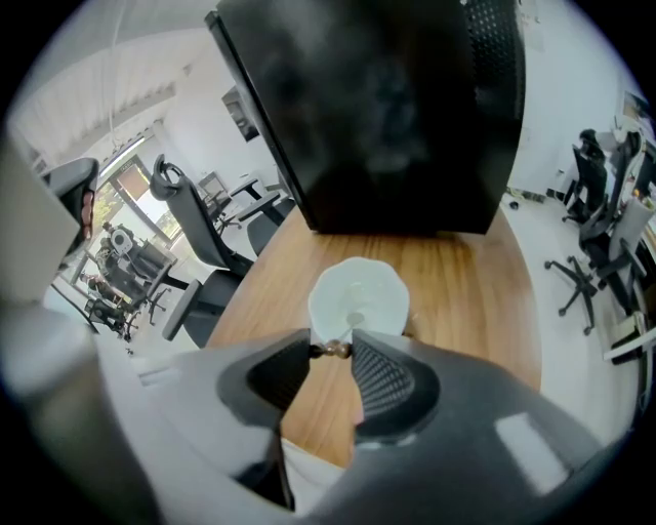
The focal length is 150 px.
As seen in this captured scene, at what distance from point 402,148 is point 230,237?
266.7 cm

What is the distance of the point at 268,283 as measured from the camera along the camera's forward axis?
0.320 m

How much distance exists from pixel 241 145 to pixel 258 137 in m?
0.465

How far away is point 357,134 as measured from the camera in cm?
16.9

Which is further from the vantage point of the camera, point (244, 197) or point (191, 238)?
point (244, 197)

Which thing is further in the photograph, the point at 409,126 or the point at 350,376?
the point at 350,376

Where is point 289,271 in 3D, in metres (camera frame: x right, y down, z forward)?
(-0.088, 0.032, 0.325)

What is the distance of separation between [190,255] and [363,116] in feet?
12.375

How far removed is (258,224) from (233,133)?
220.2 centimetres

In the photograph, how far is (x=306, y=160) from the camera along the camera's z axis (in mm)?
223

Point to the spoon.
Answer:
[347, 327]

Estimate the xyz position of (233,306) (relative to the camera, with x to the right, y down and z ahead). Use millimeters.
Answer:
(-220, 113, 308)

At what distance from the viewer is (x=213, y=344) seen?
0.259 metres

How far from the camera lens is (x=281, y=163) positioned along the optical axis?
24.0 cm

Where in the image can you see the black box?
[390,114]

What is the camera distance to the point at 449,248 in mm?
243

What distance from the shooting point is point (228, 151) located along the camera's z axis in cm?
224.6

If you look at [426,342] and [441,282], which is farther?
[441,282]

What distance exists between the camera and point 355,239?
327 millimetres
